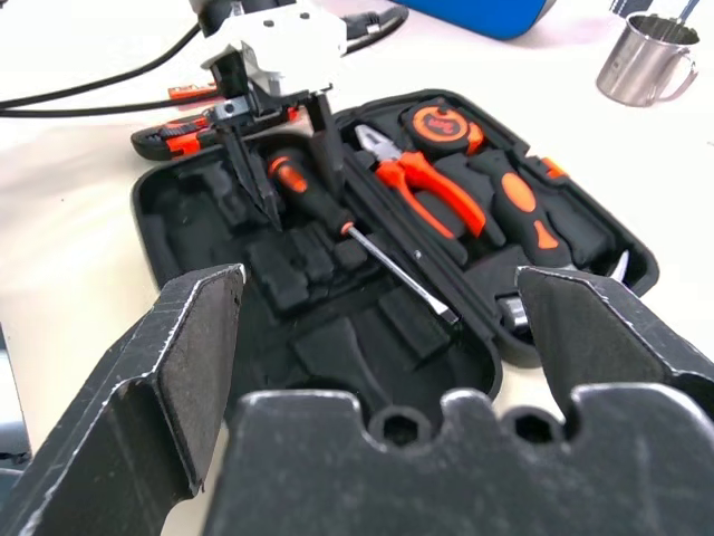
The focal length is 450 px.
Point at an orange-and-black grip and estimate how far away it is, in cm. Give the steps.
Position in the image: (440, 131)
Edge pixels: (411, 109), (471, 153)
Size in the image = √((471 - 411)² + (153 - 109)²) = 74 px
Real size ≈ 6.4 cm
Depth = focal length × real size / size in the image = 450 × 6.4 / 74 = 38.9 cm
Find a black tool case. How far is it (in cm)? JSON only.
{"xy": [330, 323], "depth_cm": 25.0}
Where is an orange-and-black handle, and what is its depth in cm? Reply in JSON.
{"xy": [517, 209], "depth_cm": 30.8}
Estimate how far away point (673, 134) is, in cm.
44.8
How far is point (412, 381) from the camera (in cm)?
24.2
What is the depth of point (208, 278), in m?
0.083
